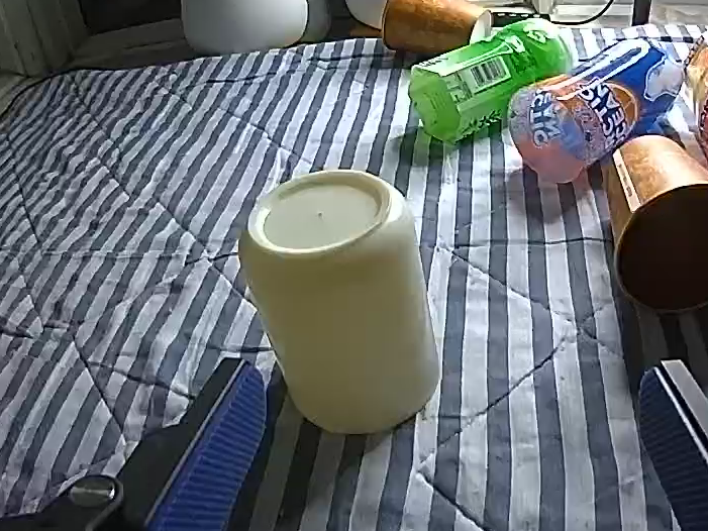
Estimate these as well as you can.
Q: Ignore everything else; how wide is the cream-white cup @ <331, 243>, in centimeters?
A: 6.7 centimeters
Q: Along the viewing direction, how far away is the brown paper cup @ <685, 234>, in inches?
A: 12.5 inches
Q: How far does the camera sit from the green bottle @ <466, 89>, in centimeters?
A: 43.8 centimeters
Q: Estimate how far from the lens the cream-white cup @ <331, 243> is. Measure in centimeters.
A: 22.5 centimeters
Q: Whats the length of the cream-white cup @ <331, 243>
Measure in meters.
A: 0.116 meters
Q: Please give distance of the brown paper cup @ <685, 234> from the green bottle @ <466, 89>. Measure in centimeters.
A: 19.3 centimeters
